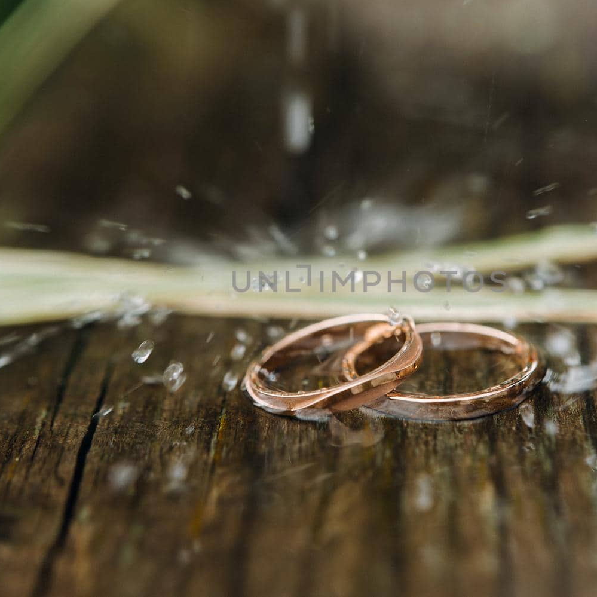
Prompt: how long is the ring band located at [461, 401] actually, not in the image
Measure in centimeters. Leave out the unit.
Response: 2.0

Prompt: Kindly provide the distance between the ring band located at [461, 401] and the pair of gold wedding ring located at [388, 374]. Measure in centimeters. Leave out the unit.
Response: 0.8

Prompt: Range to the ring band located at [461, 401]? Measure in centimeters. Leave out the unit.
Response: 11.6

Prompt: What's the real length of the pair of gold wedding ring, longest dimension? Measure in centimeters. Leave out the unit.
Response: 3.1

